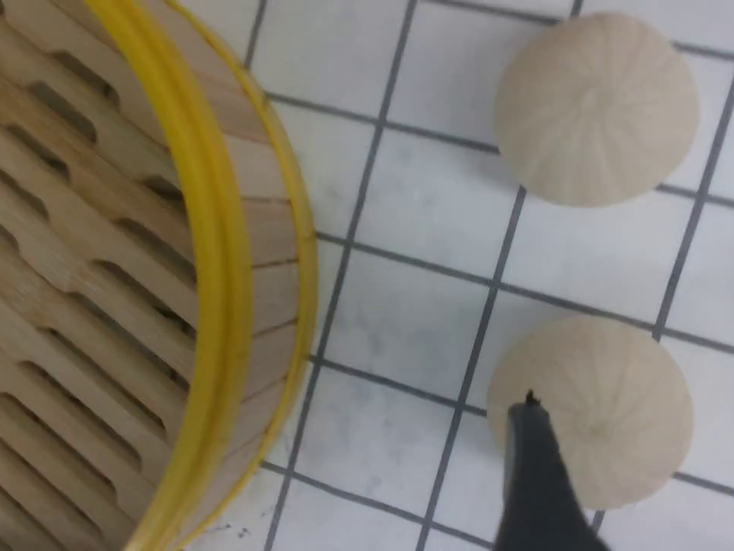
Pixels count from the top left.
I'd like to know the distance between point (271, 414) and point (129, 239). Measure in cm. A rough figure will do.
7 cm
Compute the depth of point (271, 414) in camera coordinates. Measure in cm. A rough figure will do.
22 cm
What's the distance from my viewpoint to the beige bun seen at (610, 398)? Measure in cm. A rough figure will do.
18 cm
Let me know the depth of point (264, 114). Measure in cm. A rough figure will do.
22 cm
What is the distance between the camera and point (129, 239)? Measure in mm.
209 mm
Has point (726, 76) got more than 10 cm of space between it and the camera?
yes
